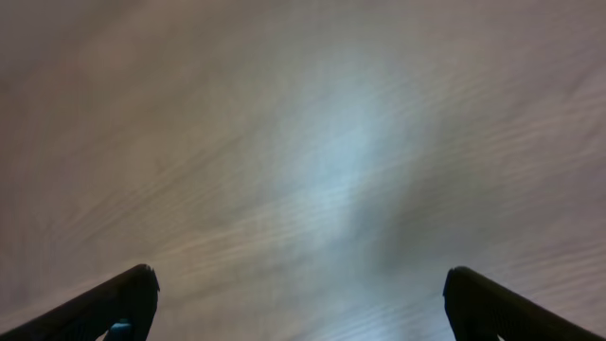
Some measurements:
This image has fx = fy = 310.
what depth is the spot at (x=448, y=79) at

36.4 cm.

I want to know how far the spot at (x=432, y=18) is from the camera.

36.7 cm or so.

Any idea how far the spot at (x=331, y=195) is from the spot at (x=536, y=217)?

About 23.4 cm apart.

Find which of the spot at (x=331, y=195) and the spot at (x=518, y=318) lies farther from the camera.

I think the spot at (x=331, y=195).

Please compute the straight-line distance between the spot at (x=555, y=301) and the spot at (x=522, y=221).

My estimate is 9.5 cm.

Let me know the depth of the spot at (x=522, y=221).

The depth is 34.8 cm.

What's the range from the camera to the spot at (x=536, y=217)?

Somewhere near 34.4 cm.

What distance is the spot at (x=555, y=301) from the camera at?

Looks like 34.1 cm.

